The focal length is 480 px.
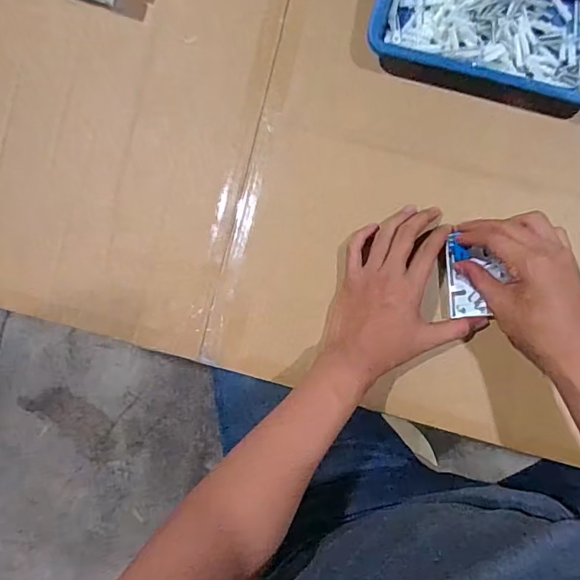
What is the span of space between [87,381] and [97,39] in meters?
0.93

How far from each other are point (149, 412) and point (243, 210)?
0.93 m

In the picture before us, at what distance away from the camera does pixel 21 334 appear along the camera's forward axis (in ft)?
4.41

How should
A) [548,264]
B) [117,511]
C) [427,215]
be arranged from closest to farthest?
1. [548,264]
2. [427,215]
3. [117,511]

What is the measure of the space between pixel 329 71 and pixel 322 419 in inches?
13.99

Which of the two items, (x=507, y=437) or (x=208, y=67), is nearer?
(x=507, y=437)

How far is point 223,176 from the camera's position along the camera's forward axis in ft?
1.74

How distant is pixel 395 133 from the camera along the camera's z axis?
500 mm

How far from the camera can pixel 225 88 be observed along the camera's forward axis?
1.752 feet

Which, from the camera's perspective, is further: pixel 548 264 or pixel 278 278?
pixel 278 278

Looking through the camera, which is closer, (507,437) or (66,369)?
(507,437)

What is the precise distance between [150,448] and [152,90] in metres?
1.02

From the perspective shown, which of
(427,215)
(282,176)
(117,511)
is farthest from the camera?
(117,511)

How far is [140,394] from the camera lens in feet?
4.23

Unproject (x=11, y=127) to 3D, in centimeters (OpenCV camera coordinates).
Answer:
(-30.4, -17.6, 56.3)

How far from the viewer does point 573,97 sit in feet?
1.51

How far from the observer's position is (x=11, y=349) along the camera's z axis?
4.434ft

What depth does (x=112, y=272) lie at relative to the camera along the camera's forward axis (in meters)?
0.56

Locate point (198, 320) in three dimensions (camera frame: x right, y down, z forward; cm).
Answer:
(-9.8, 3.5, 53.1)

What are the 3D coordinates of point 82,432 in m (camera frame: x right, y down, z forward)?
(-0.563, 0.394, 1.328)

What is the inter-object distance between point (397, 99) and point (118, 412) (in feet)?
3.63

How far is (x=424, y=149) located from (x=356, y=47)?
0.13m

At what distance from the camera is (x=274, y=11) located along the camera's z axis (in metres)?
0.53
